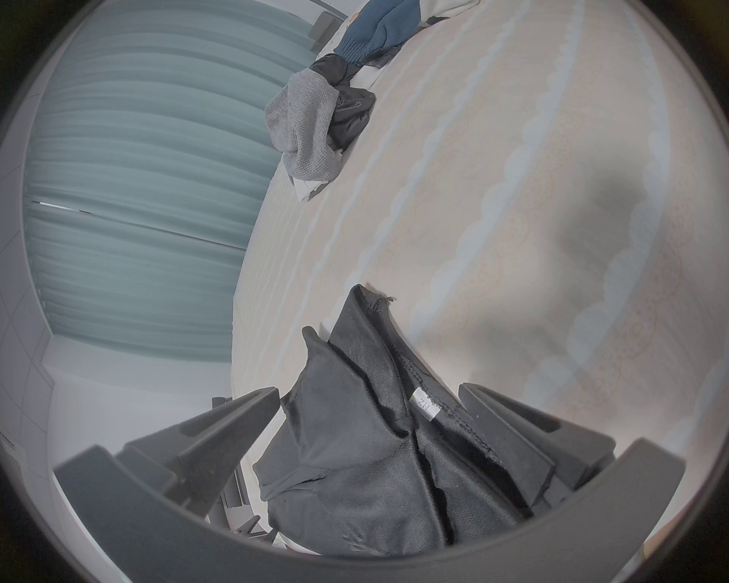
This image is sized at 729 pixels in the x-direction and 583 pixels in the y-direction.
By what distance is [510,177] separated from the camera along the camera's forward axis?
0.289ft

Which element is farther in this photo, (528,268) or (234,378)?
(234,378)

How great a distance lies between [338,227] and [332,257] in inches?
1.46

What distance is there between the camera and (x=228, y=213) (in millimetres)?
1196

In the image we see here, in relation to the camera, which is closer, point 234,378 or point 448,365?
point 448,365

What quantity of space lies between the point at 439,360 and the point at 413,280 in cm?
5.5

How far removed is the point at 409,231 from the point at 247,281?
0.862 metres

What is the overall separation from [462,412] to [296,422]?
19.7 cm

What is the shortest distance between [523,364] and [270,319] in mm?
414

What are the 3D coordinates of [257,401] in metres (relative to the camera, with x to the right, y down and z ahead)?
(-0.045, 0.045, 0.070)

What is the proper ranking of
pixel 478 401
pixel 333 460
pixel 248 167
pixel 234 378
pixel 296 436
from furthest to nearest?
pixel 248 167 → pixel 234 378 → pixel 296 436 → pixel 333 460 → pixel 478 401

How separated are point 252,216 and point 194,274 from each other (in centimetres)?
71.3

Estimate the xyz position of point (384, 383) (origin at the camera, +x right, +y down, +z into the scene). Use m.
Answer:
(0.013, 0.061, 0.124)

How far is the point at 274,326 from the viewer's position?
362mm

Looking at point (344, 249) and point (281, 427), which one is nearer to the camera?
point (344, 249)

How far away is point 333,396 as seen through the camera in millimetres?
162

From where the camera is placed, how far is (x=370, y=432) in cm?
11.4

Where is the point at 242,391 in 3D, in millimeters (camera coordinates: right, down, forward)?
(-441, 358, 596)

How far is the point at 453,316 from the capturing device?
107mm

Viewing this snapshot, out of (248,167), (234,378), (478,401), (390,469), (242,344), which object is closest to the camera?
(478,401)

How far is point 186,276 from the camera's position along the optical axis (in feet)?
4.236

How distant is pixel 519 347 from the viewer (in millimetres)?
77

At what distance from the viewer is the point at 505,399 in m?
0.062
